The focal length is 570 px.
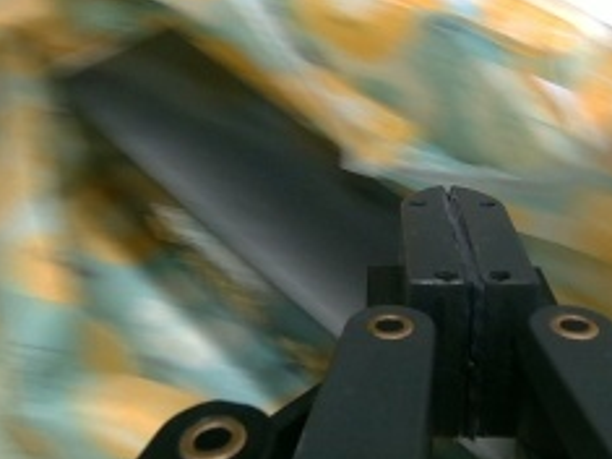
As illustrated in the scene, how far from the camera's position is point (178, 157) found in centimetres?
18.7

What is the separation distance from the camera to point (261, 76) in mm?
199

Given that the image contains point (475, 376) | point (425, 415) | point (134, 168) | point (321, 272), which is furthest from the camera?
point (134, 168)

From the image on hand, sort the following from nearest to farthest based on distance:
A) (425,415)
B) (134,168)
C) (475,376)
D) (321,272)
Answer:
(425,415) → (475,376) → (321,272) → (134,168)

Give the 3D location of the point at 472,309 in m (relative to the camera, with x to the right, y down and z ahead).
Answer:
(0.023, 0.011, 0.078)

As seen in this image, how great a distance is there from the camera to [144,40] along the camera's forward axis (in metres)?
0.212

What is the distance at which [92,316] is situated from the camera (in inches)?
7.78

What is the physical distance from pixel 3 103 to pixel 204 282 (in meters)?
0.095

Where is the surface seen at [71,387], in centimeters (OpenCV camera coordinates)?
(-6.7, 4.6, 18.2)

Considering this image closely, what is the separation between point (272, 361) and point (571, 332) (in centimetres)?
13.4

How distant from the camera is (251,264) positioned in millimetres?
171

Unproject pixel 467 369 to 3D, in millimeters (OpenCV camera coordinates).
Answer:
(23, 20, 79)

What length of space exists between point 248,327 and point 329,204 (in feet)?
0.168

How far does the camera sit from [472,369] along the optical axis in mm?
78

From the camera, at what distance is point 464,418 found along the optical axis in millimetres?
80

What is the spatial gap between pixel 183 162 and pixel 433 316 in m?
0.126

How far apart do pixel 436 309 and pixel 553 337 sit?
0.017 m

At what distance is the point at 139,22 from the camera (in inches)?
8.45

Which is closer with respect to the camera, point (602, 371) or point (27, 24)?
point (602, 371)

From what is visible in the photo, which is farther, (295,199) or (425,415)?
(295,199)

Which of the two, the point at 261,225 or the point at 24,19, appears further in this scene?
the point at 24,19

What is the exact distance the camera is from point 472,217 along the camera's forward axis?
9.3cm

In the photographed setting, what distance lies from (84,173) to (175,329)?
72 mm
